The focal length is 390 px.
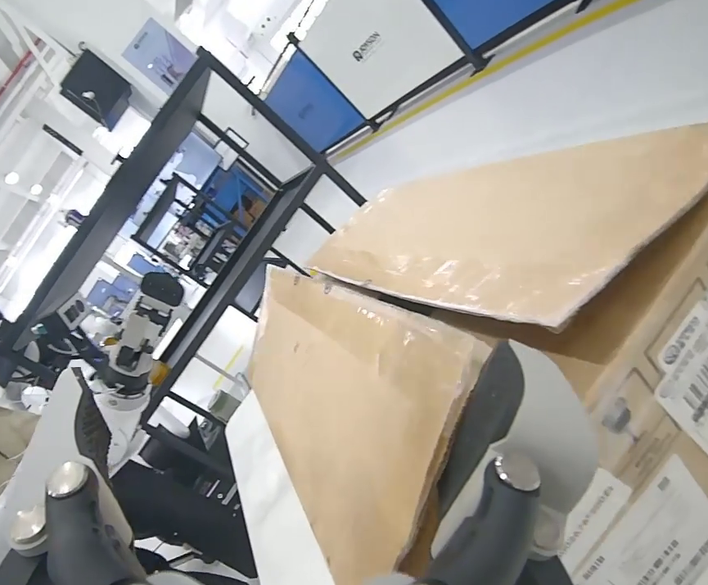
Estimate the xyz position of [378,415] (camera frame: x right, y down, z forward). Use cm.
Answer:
(1.0, 5.9, 18.0)

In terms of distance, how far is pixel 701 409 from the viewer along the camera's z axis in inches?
6.56

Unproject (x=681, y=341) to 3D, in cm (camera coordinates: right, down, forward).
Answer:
(11.5, 1.8, 15.2)

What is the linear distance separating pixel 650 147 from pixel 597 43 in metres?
2.28

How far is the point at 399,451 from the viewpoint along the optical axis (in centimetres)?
15.5

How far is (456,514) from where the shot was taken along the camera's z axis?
76 mm

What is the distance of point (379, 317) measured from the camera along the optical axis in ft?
0.70

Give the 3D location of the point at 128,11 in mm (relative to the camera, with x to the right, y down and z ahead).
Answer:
(-2146, -2690, 3659)

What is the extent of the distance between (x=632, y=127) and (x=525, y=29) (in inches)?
59.33

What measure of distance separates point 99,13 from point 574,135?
4337mm

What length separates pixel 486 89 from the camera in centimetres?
259.8

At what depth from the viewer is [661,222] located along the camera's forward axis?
0.14m

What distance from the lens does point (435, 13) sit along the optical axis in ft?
8.95

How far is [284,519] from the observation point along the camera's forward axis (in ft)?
1.54

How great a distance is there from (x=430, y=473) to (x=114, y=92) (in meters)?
4.92

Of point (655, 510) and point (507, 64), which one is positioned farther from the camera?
point (507, 64)

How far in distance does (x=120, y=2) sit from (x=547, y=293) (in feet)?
16.39

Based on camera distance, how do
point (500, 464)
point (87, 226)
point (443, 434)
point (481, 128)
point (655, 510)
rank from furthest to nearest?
point (481, 128) > point (87, 226) > point (655, 510) > point (443, 434) > point (500, 464)

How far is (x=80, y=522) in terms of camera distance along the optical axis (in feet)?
0.19

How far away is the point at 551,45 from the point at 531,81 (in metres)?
0.30

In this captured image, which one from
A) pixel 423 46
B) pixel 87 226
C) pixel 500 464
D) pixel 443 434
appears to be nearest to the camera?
pixel 500 464

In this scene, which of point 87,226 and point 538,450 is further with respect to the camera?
point 87,226

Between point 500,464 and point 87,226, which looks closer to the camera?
point 500,464
